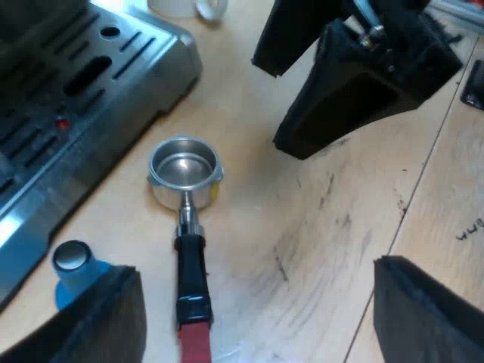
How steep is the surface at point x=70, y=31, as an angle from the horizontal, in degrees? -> 3
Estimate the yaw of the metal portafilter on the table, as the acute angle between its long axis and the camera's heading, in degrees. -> 7
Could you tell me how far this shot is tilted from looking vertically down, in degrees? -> 35
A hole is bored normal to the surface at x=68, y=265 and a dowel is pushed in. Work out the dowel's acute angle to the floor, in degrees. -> 88
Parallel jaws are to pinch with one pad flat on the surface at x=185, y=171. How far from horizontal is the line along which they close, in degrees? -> 76
